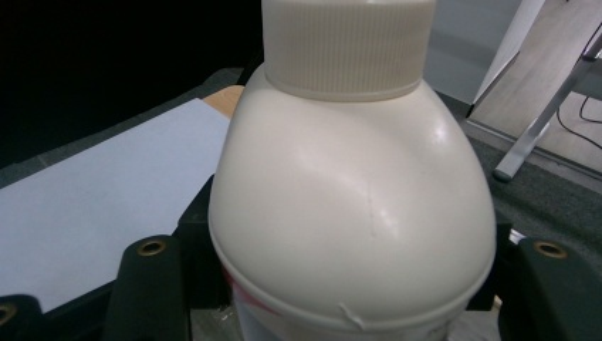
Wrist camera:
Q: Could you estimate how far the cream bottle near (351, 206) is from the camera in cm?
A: 5.9 cm
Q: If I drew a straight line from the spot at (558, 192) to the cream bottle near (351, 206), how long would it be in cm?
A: 148.3 cm
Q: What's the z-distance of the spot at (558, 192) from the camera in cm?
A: 117.2 cm
